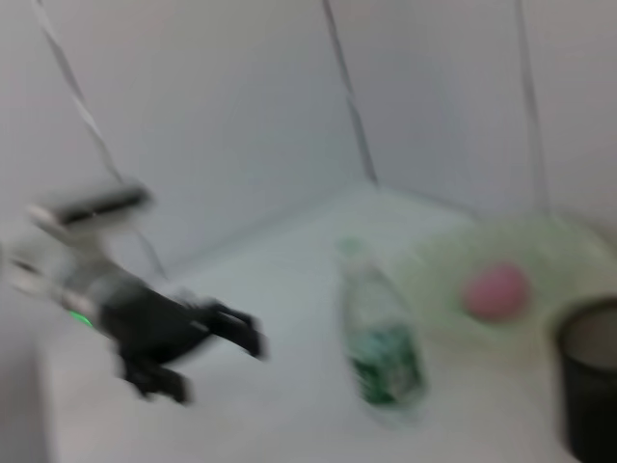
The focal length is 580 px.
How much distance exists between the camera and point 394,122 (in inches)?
35.59

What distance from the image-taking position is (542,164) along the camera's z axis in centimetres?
66.7

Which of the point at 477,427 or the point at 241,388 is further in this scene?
the point at 241,388

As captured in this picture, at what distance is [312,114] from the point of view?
972mm

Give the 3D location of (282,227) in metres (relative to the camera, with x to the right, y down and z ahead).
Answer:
(-0.056, -0.010, 1.013)

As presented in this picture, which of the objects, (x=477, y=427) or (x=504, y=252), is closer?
(x=477, y=427)

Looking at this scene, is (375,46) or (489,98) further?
(375,46)

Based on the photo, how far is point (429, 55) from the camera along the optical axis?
0.757 metres

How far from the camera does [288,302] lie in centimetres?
77.8

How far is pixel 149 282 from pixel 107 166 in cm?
20.1

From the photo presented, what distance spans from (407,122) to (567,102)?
302 mm

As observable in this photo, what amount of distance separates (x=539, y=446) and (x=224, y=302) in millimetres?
490

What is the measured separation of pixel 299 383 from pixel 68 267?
255 millimetres

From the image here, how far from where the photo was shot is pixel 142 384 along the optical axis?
0.482 meters

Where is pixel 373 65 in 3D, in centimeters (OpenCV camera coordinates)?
(8.8, -25.3, 88.2)

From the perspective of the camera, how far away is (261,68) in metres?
0.912

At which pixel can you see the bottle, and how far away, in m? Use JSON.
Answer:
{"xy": [381, 339], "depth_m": 0.458}

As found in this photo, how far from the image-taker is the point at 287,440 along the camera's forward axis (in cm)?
54.0
